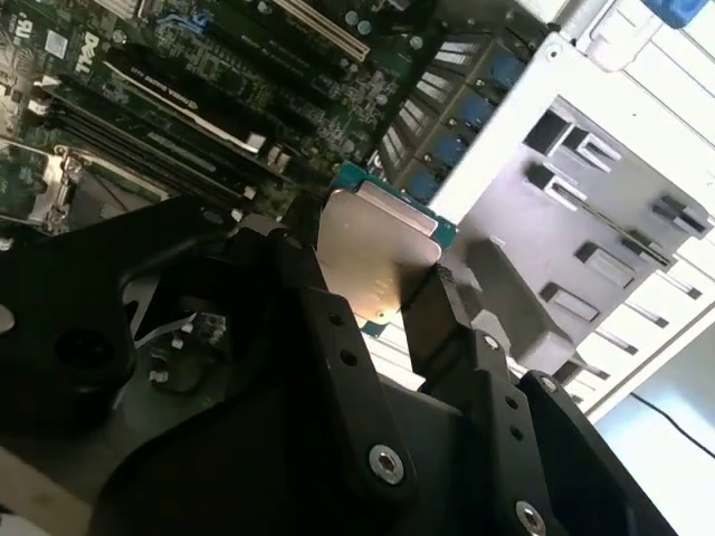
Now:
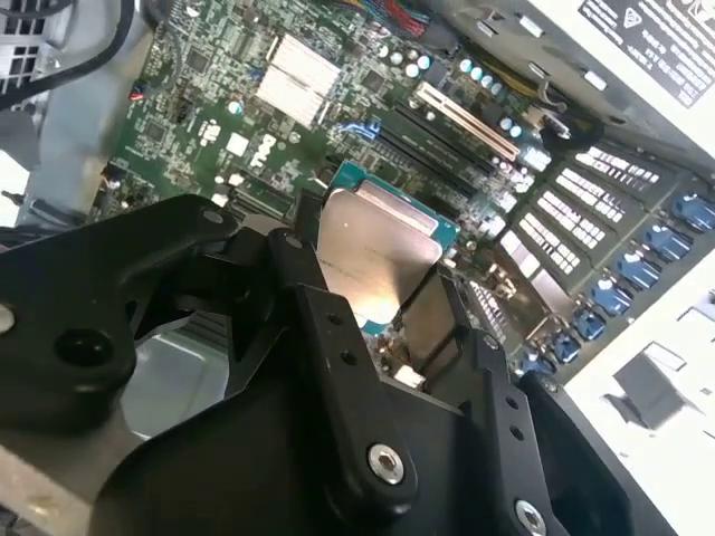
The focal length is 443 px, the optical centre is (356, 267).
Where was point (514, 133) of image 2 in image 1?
[363, 29]
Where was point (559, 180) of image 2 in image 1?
[420, 86]
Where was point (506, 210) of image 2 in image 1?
[371, 127]
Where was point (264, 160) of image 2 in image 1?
[89, 64]
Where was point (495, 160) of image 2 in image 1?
[344, 61]
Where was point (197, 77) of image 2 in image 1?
out of view
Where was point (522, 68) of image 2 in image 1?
out of view
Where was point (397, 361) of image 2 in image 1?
hidden
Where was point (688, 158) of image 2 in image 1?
[490, 2]
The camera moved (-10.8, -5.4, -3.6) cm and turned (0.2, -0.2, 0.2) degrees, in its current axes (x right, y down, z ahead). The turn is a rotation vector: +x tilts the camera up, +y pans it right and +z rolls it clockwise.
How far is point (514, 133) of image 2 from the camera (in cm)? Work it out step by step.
Match in image 1: (363, 29)
Lens distortion: small
With the camera's turn undone = (363, 29) rotated by (-0.2, 0.2, -0.2) degrees = (364, 31)
Shift in x = 364 - 514 = -150 px
Pixels from centre = 364 - 356 = 8 px
Depth = (focal length * move right - pixels from centre * move ahead) / shift = (443 * (-10.8) - 8 * (-3.6)) / (-150) = (-4784.4 - (-28.8)) / (-150) = -4755.6 / (-150) = 31.7 cm
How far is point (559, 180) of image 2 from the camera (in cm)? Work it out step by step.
Match in image 1: (420, 86)
Lens distortion: small
With the camera's turn undone = (420, 86) rotated by (-0.2, 0.2, -0.2) degrees = (421, 87)
Shift in x = 421 - 559 = -138 px
Pixels from centre = 421 - 356 = 65 px
Depth = (focal length * move right - pixels from centre * move ahead) / shift = (443 * (-10.8) - 65 * (-3.6)) / (-138) = (-4784.4 - (-234)) / (-138) = -4550.4 / (-138) = 33.0 cm
